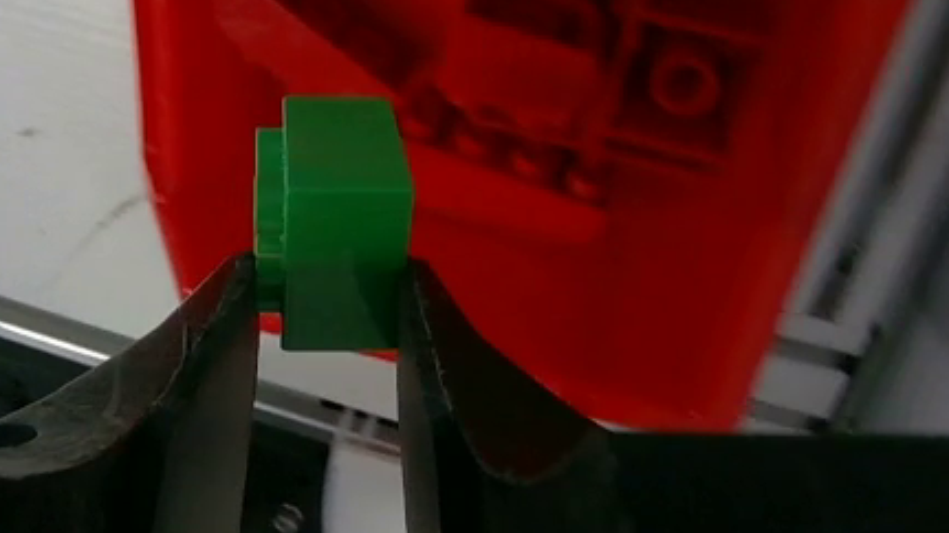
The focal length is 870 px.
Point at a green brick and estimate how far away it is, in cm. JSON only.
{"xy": [337, 205], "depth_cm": 12.7}
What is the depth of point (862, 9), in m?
0.14
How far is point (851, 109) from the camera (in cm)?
14.9
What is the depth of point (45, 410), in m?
0.08
